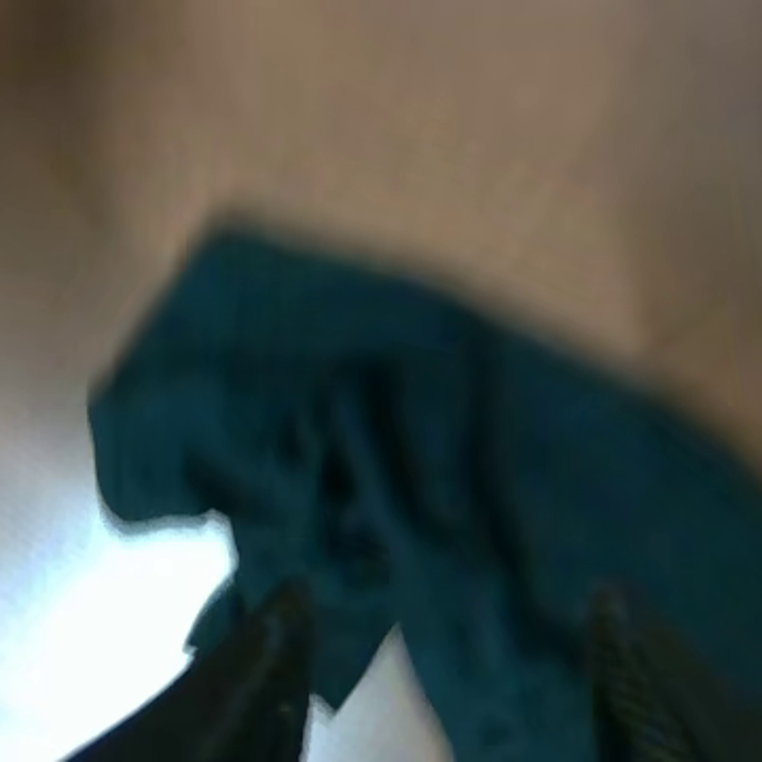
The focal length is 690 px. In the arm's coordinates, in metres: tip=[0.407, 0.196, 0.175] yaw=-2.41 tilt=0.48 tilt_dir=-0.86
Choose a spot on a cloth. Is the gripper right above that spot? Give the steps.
Cloth: at (441, 475)
Going straight down, the gripper lands at: (446, 490)
Gap right in the picture ≈ -0.002 m
Gap up in the picture ≈ 0.006 m
Picture right, in the arm's axes = (cos(yaw), sin(yaw)) = (cos(-2.41), sin(-2.41)) = (-0.744, -0.668)
Picture up, in the arm's axes = (-sin(yaw), cos(yaw)) = (0.668, -0.744)
Move = gap right × picture right + gap up × picture up = -0.002 × (-0.744, -0.668) + 0.006 × (0.668, -0.744) = (0.005, -0.003) m
Goal = tip + move = (0.407, 0.196) + (0.005, -0.003) = (0.412, 0.193) m
Distance to move = √(0.005² + (-0.003)²) = 0.006 m
Lined up (within 0.02 m)? 0.006 < 0.02, so yes
